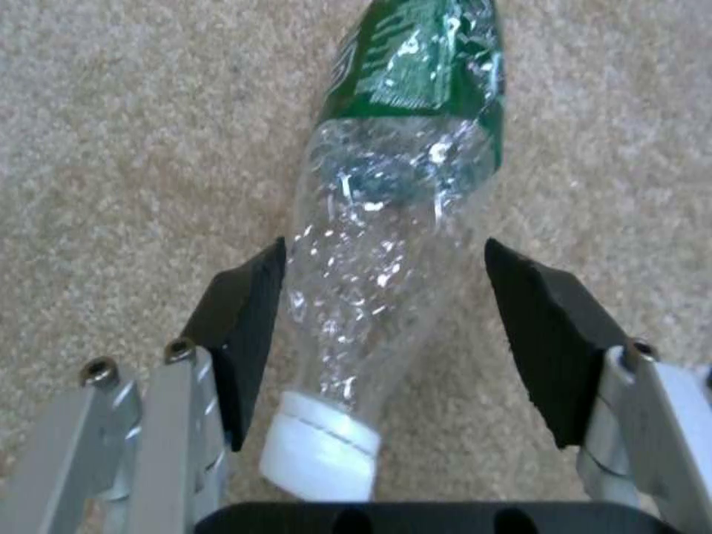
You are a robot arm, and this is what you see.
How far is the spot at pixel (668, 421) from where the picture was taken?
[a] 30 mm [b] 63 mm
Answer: b
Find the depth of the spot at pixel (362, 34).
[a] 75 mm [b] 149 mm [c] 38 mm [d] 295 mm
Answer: b
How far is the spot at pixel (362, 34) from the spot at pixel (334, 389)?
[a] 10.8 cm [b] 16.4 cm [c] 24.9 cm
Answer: a
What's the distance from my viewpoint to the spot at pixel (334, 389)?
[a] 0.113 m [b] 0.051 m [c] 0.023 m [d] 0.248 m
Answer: a
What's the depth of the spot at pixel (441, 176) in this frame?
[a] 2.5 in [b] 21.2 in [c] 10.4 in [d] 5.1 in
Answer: d
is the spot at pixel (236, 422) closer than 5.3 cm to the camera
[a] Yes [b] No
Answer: b
